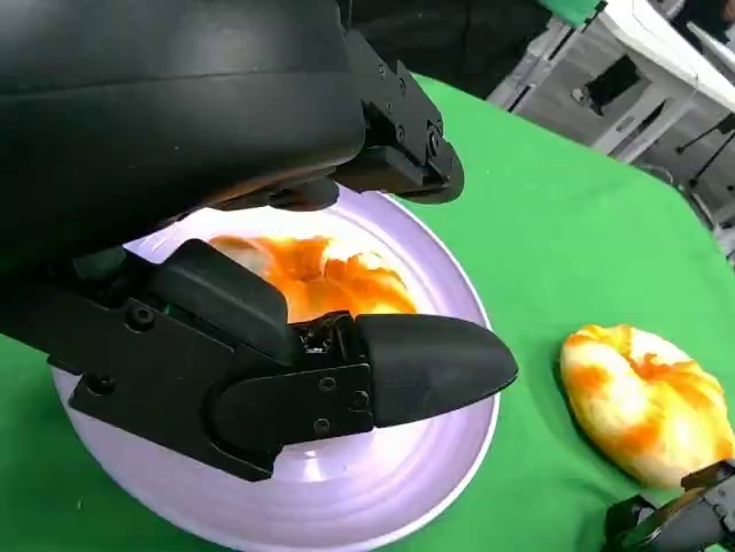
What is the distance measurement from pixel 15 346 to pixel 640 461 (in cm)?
29.0

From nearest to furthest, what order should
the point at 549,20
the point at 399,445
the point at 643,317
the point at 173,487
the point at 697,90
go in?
the point at 173,487 → the point at 399,445 → the point at 643,317 → the point at 549,20 → the point at 697,90

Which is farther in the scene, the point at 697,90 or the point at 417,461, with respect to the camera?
the point at 697,90

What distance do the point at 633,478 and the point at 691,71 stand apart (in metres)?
1.094

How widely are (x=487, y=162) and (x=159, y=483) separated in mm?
355

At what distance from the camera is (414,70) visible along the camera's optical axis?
88.2cm

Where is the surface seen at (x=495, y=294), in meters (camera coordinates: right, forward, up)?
(0.080, 0.296, -0.011)

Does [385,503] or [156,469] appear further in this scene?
[385,503]

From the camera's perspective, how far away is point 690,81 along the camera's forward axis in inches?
38.57

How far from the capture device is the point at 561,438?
0.809 ft

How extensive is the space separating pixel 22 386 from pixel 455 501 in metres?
0.174

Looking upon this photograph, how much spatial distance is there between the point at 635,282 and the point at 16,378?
1.397ft

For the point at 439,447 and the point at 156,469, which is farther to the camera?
the point at 439,447

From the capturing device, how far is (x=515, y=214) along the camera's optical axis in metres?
0.371

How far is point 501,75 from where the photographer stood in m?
0.913

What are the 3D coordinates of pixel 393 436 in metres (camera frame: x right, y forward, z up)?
(0.009, 0.201, -0.071)

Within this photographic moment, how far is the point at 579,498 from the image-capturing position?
228 millimetres

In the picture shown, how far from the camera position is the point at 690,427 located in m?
0.233

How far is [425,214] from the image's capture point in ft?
1.037

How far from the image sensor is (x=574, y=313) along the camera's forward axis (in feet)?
1.061

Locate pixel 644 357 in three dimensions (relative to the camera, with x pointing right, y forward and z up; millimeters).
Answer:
(173, 287, -51)

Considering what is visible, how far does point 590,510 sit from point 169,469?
201 mm

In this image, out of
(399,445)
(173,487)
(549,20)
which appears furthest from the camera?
(549,20)
